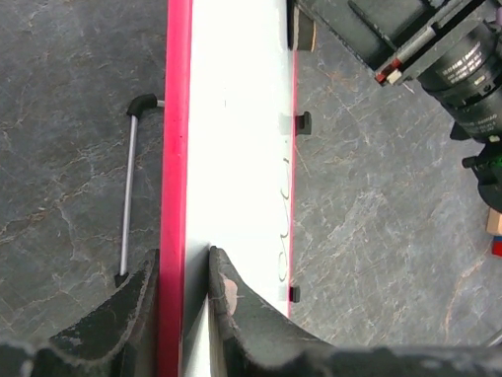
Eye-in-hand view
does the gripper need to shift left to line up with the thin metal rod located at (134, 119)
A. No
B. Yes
B. Yes

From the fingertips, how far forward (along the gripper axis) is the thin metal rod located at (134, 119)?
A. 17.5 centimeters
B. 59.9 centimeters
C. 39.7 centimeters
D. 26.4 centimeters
A. 17.5 centimeters

